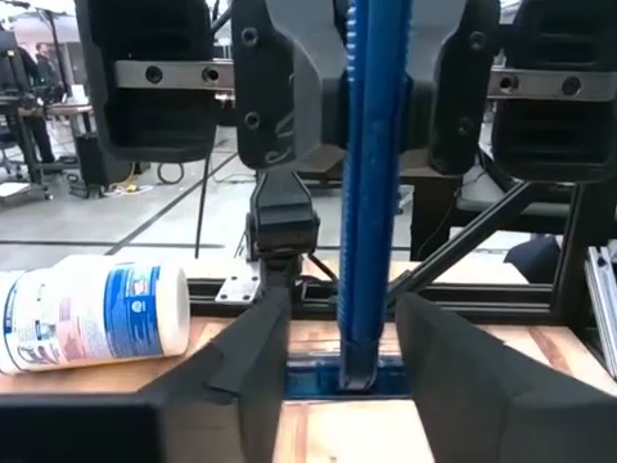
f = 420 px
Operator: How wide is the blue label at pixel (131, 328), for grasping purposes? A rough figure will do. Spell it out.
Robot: Five centimetres.
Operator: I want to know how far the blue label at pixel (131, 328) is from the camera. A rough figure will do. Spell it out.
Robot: Forty-two centimetres.
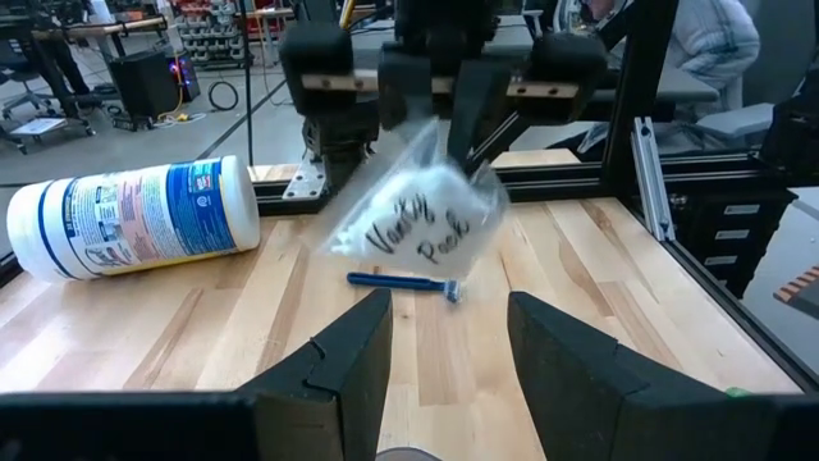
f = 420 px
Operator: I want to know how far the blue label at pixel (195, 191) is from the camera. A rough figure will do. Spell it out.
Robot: Forty-one centimetres.
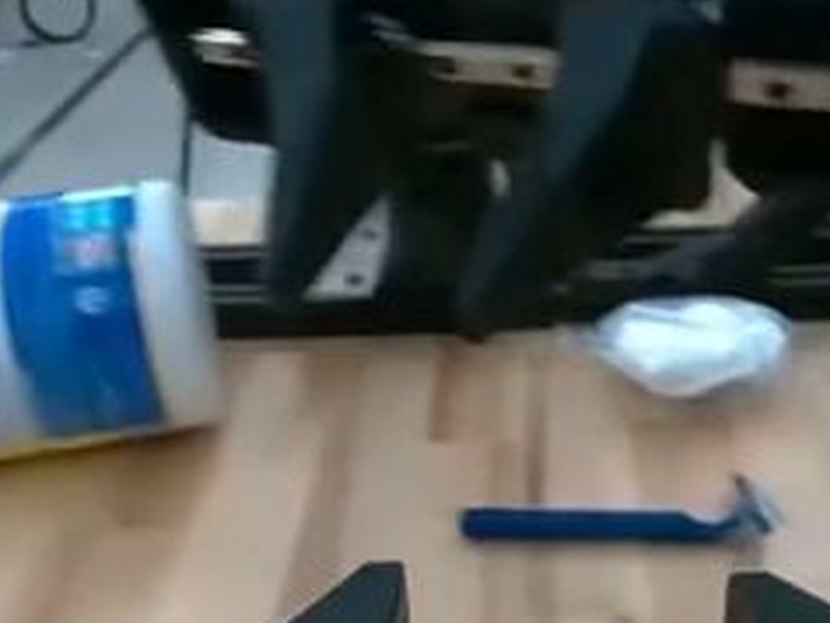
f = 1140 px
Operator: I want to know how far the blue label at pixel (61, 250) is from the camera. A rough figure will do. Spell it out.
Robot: Forty-four centimetres.
